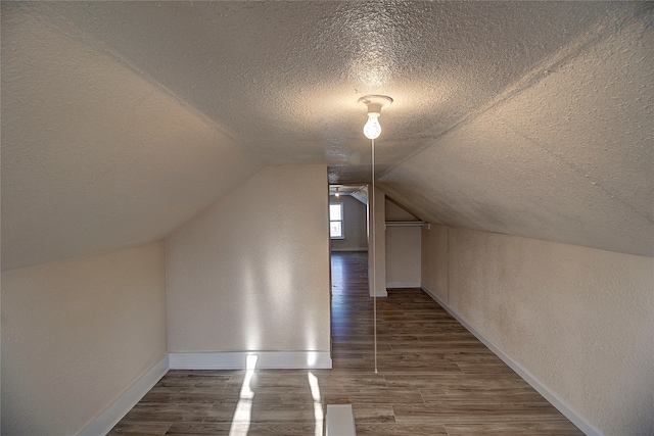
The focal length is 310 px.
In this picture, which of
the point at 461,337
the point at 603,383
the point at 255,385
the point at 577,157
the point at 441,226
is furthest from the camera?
the point at 441,226

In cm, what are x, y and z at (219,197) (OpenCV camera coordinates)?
(-96, -18, 280)

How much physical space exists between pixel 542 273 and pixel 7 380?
3355mm

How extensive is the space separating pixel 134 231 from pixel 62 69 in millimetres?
1549

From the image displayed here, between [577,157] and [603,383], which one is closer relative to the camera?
[577,157]

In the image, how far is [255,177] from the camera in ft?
9.46

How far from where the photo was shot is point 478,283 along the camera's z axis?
11.6ft

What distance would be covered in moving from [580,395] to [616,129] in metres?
2.00

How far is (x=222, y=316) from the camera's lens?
295cm

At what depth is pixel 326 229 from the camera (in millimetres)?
2912

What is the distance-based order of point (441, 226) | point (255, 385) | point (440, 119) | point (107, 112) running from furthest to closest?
point (441, 226)
point (255, 385)
point (440, 119)
point (107, 112)

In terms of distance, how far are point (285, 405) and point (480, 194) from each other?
2.13 meters

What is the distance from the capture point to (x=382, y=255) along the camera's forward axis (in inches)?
206

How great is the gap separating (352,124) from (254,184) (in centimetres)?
152

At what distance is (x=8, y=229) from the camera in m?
1.19

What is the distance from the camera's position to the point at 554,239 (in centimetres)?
224

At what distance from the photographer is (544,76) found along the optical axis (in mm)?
933

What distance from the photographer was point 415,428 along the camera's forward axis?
2.12 metres

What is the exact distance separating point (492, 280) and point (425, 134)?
86.1 inches

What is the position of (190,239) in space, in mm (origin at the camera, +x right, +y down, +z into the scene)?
(-1266, 199, 2916)

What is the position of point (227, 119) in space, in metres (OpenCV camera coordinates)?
(-0.45, -0.45, 1.43)

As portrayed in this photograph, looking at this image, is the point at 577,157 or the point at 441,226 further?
the point at 441,226

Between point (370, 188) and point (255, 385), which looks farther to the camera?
point (370, 188)
